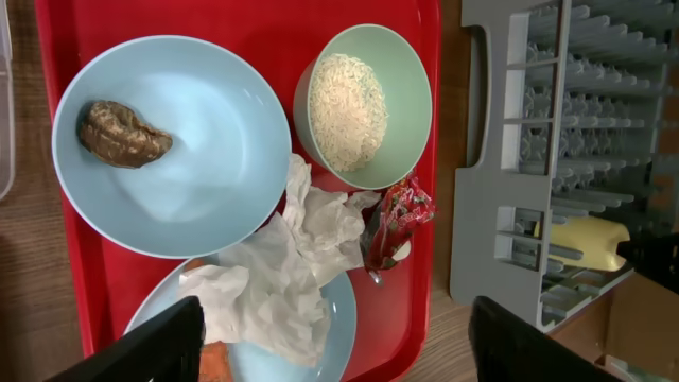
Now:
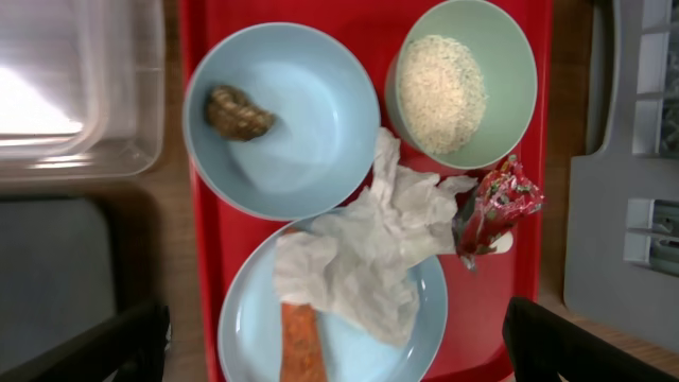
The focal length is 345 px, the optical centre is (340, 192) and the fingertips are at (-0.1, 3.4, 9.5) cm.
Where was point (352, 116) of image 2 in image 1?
[261, 136]
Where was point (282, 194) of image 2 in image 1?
[185, 222]
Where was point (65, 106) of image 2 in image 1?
out of view
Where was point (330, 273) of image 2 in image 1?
[240, 303]
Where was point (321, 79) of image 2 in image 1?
[226, 95]
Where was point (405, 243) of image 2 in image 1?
[317, 266]
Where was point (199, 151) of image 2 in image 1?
[75, 183]
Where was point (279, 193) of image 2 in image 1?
[181, 221]
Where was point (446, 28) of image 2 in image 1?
[352, 48]
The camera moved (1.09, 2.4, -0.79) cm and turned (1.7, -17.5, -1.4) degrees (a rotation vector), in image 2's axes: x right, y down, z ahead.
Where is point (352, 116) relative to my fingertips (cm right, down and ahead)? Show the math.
Match in image 1: (261, 136)
Lens distortion: small
Without the rotation = (261, 136) rotated by (-1.7, 17.5, 1.4) degrees = (369, 147)
Shift in y = 147 - 116 = 31 px
Pixels from centre = 147 - 192 = -45 px
Depth = (focal length × move down - pixels from centre × move ahead) / shift = (345 × 2.4 - (-45) × (-0.79)) / 31 = (828 - 35.55) / 31 = 792.45 / 31 = 25.6 cm
Right of the camera = (x - centre x) × depth / focal length = (352 - 340) × 25.6 / 345 = 0.9 cm
Down from the camera = (y - centre y) × depth / focal length = (116 - 192) × 25.6 / 345 = -5.6 cm
Offset = (right, down, depth) - fingertips = (0.9, -5.6, 25.6) - (-0.1, 3.4, 9.5) = (1.0, -9.0, 16.1) cm
Between the fingers? no
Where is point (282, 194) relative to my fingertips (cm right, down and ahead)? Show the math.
Match in image 1: (185, 222)
Lens distortion: small
Without the rotation = (185, 222) rotated by (-1.7, 17.5, 1.4) degrees = (299, 227)
Shift in y = 227 - 194 = 33 px
Pixels from centre = 227 - 192 = 35 px
Depth = (focal length × move down - pixels from centre × move ahead) / shift = (345 × 2.4 - 35 × (-0.79)) / 33 = (828 - (-27.65)) / 33 = 855.65 / 33 = 25.9 cm
Right of the camera = (x - centre x) × depth / focal length = (282 - 340) × 25.9 / 345 = -4.4 cm
Down from the camera = (y - centre y) × depth / focal length = (194 - 192) × 25.9 / 345 = 0.2 cm
Offset = (right, down, depth) - fingertips = (-4.4, 0.2, 25.9) - (-0.1, 3.4, 9.5) = (-4.3, -3.2, 16.4) cm
Between the fingers? no
